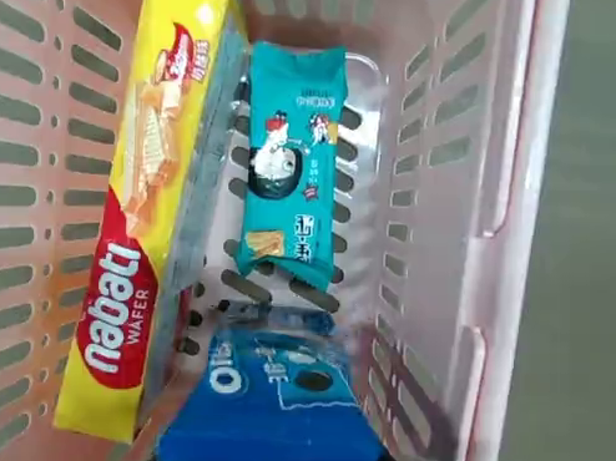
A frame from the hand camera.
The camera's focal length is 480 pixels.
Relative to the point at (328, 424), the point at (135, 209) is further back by 70 mm.
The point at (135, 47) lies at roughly 193 mm from the camera.
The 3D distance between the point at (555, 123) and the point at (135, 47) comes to 231 mm.
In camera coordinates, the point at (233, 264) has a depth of 291 mm.
